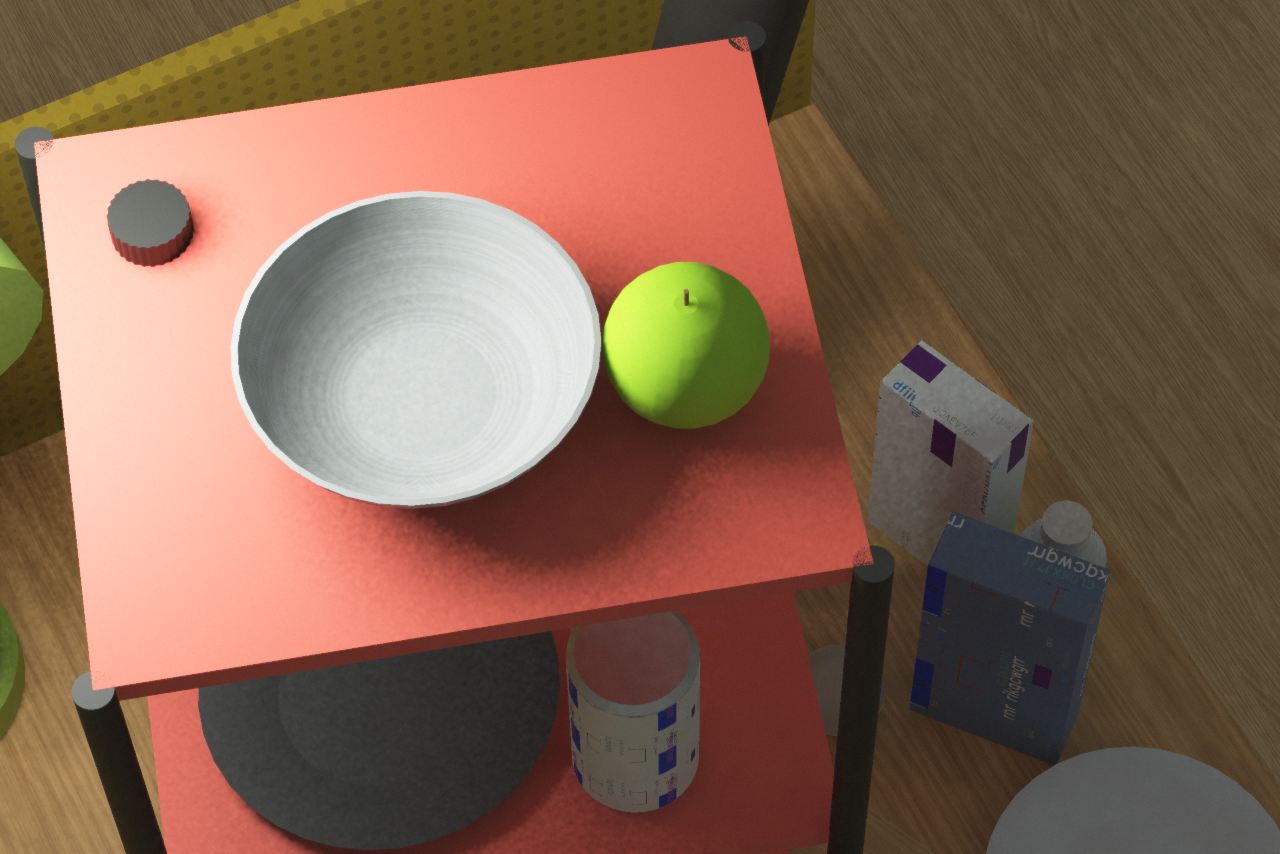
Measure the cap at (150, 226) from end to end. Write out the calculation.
Physical size ≈ 4.2 cm
Edge pixels: (141, 181), (159, 264)
Size in pixels = √((159 - 141)² + (264 - 181)²) = 85 px
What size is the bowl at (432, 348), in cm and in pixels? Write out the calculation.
Physical size ≈ 16.4 cm
Edge pixels: (232, 366), (599, 333)
Size in pixels = √((599 - 232)² + (366 - 333)²) = 368 px
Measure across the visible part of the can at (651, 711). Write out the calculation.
Physical size ≈ 6.4 cm
Edge pixels: (570, 717), (699, 709)
Size in pixels = √((699 - 570)² + (717 - 709)²) = 129 px
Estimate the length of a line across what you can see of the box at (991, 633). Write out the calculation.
Physical size ≈ 10.3 cm
Edge pixels: (922, 608), (1087, 669)
Size in pixels = √((1087 - 922)² + (669 - 608)²) = 176 px
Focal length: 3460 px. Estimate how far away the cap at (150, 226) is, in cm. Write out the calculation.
Distance = focal length × physical size / size in pixels = 3460 × 4.2 / 85 = 171.0 cm
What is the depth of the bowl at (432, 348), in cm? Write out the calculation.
Distance = focal length × physical size / size in pixels = 3460 × 16.4 / 368 = 154.2 cm
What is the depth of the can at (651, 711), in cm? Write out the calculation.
Distance = focal length × physical size / size in pixels = 3460 × 6.4 / 129 = 171.7 cm
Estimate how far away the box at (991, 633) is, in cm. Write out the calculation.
Distance = focal length × physical size / size in pixels = 3460 × 10.3 / 176 = 202.5 cm
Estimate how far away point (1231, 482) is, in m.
2.963
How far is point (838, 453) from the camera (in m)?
1.569
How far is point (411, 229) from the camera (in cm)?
159.6
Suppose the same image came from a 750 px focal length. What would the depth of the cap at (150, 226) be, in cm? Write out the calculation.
Distance = focal length × physical size / size in pixels = 750 × 4.2 / 85 = 37.1 cm
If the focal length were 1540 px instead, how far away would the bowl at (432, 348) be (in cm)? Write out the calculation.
Distance = focal length × physical size / size in pixels = 1540 × 16.4 / 368 = 68.6 cm
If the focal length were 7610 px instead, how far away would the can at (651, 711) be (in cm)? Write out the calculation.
Distance = focal length × physical size / size in pixels = 7610 × 6.4 / 129 = 377.6 cm
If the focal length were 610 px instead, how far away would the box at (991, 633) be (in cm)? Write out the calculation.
Distance = focal length × physical size / size in pixels = 610 × 10.3 / 176 = 35.7 cm
